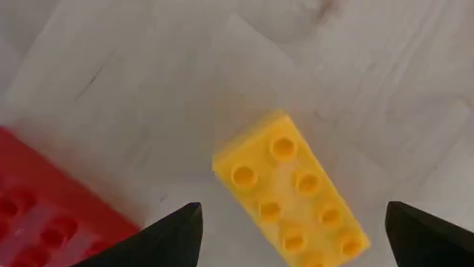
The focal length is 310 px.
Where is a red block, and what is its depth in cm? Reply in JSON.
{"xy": [24, 213], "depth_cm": 9.6}
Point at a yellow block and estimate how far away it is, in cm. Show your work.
Location: (291, 210)
Opposite edges: (255, 224), (327, 176)
Size in the image = sqrt((327 - 255)^2 + (224 - 176)^2) = 87 px
True size ≈ 3.0 cm
Distance from the camera = focal length * true size / size in the image = 310 * 3.0 / 87 = 10.7 cm
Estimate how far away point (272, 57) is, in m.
0.113
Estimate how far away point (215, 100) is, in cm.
11.4
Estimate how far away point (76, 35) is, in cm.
10.2
